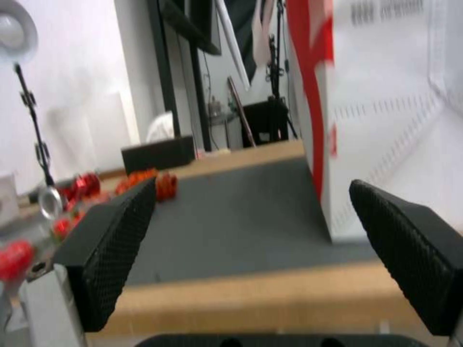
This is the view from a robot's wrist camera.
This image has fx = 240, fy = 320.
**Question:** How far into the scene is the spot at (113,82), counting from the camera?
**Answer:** 87.6 centimeters or so.

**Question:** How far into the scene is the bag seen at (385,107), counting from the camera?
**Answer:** 20.0 centimeters or so.

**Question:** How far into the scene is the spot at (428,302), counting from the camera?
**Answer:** 7.5 centimeters or so.

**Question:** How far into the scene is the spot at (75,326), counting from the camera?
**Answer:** 6.5 centimeters or so.

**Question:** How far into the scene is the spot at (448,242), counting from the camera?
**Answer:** 7.4 centimeters or so.

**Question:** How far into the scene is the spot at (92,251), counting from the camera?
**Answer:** 7.5 centimeters or so.

